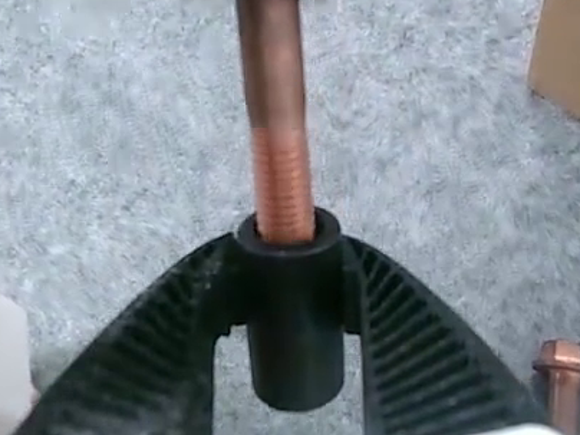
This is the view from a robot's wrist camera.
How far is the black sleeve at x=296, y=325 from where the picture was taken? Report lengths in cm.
12.1
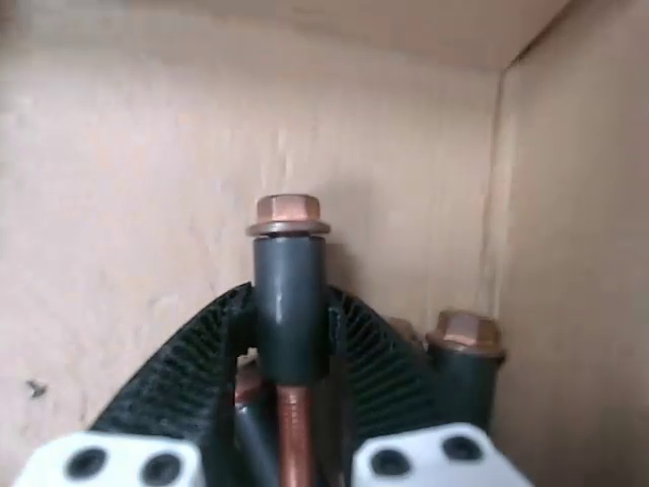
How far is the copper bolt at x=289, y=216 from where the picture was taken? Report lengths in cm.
11.6
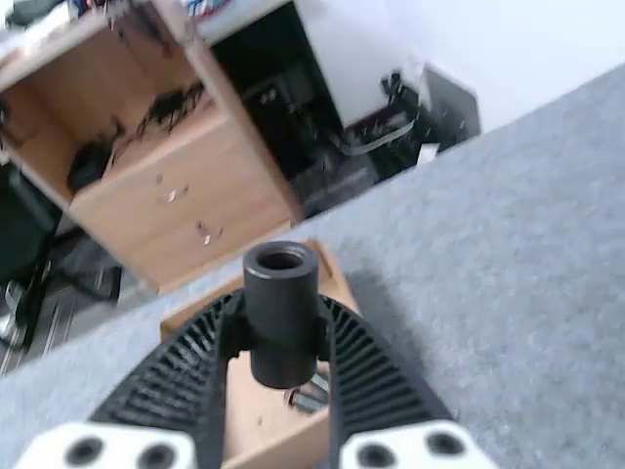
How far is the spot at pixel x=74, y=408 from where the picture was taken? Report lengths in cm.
57.2
